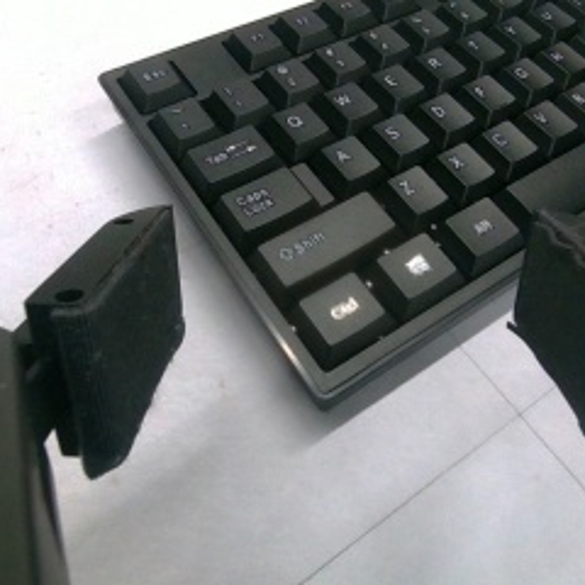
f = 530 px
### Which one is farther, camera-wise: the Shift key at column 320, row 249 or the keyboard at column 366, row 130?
The keyboard

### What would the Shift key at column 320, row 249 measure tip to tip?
About 0.038 m

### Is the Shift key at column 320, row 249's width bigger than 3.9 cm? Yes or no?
No

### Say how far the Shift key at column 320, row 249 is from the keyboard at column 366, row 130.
About 0.051 m

